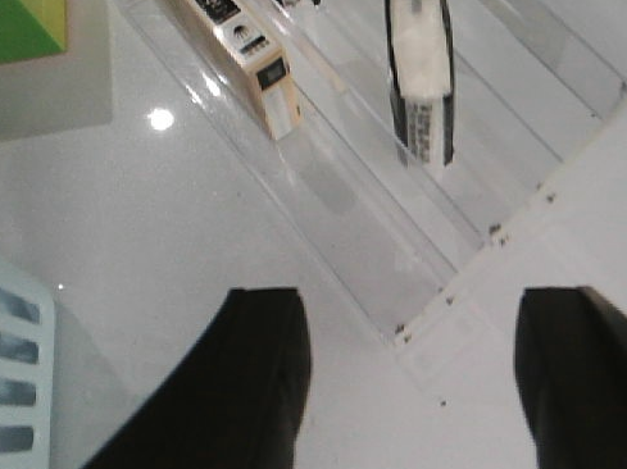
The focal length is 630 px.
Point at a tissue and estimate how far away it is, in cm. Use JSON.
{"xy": [421, 68], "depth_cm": 24.7}
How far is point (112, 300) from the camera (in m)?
0.360
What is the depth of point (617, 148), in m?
0.404
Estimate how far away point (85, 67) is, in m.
0.415
